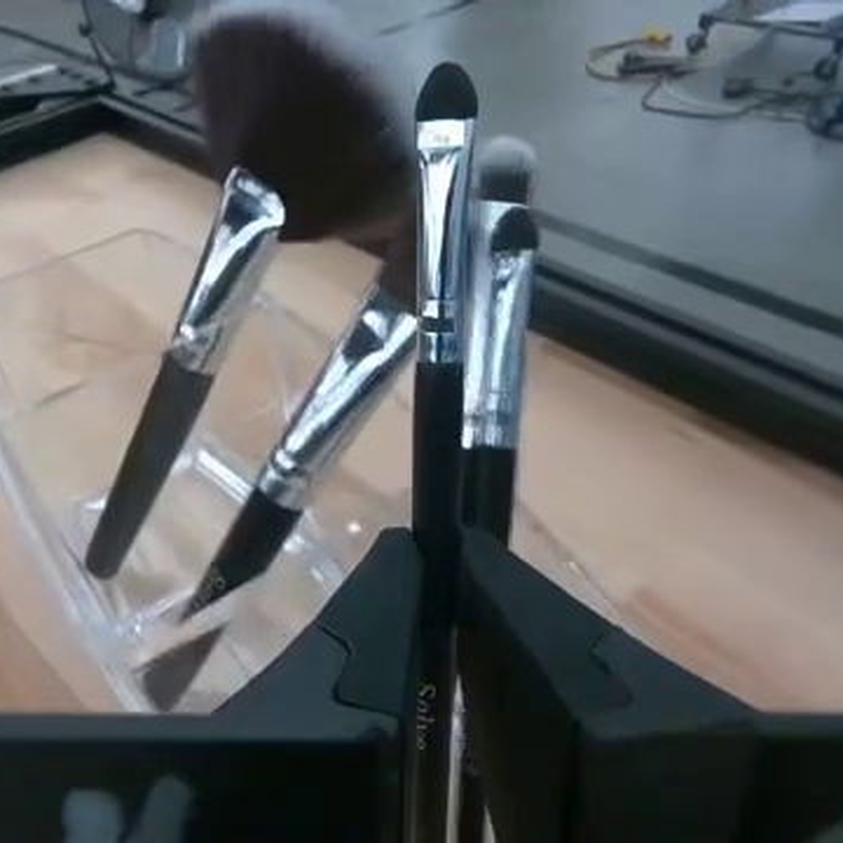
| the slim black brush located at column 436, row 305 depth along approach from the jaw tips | 7 millimeters |
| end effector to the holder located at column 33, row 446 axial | 144 millimeters |
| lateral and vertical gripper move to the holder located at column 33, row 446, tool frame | 122 millimeters left / 40 millimeters down |
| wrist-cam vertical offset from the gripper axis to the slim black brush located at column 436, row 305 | 35 millimeters up |
